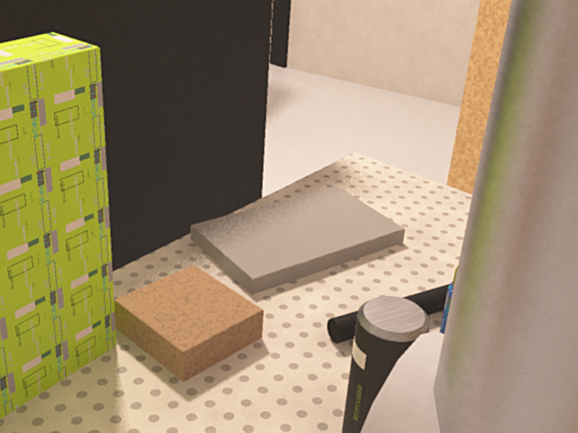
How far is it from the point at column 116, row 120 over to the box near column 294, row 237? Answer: As the crow flies, the point at column 116, row 120 to the box near column 294, row 237 is 306 mm.
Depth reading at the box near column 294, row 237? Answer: Looking through the camera, the box near column 294, row 237 is about 864 mm away.
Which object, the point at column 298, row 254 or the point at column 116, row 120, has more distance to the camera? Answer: Ranking the point at column 298, row 254 and the point at column 116, row 120 by depth, the farther comes out as the point at column 116, row 120.
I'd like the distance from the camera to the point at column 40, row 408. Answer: The distance between the camera and the point at column 40, row 408 comes out to 629 mm.
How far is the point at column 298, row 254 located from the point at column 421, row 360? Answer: Going straight from the point at column 298, row 254 to the point at column 421, row 360 covers 495 mm.
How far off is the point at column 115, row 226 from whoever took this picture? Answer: The distance from the camera to the point at column 115, row 226 is 1059 mm.
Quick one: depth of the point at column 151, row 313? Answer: The depth at the point at column 151, row 313 is 697 mm.
